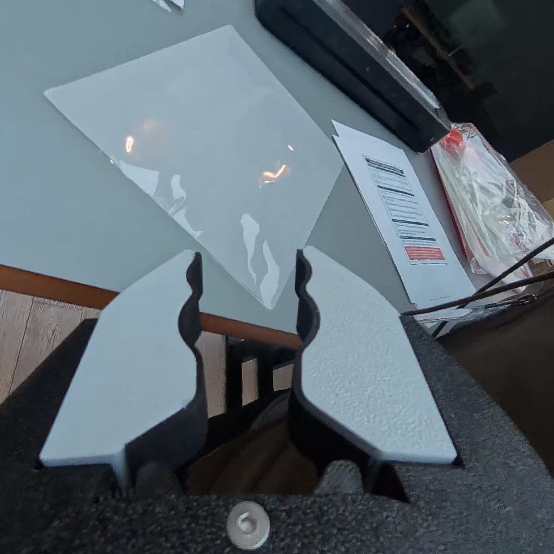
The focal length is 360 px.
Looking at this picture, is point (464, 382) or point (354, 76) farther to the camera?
point (354, 76)

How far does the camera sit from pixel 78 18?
27.9cm

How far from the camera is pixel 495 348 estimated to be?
265mm

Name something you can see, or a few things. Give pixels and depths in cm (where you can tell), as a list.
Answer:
- long black machine [347, 45]: 53.5 cm
- shiny clear sheet [193, 152]

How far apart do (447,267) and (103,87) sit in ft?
1.697

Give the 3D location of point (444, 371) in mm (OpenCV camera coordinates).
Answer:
(36, 21, 81)

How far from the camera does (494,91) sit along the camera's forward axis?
5235mm

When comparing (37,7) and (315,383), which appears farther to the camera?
(37,7)

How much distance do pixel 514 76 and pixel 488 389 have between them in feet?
20.701

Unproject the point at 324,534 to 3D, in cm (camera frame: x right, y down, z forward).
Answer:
(0.6, 3.5, 4.9)

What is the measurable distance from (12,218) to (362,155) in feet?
1.541

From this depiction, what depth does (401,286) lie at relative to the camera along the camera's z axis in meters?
0.458

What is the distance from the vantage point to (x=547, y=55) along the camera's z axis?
485.7cm

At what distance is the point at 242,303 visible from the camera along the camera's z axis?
27.4 cm

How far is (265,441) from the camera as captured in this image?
0.349 m

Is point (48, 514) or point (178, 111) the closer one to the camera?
point (48, 514)

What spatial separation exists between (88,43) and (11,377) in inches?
46.66

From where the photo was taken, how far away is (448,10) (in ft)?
14.149
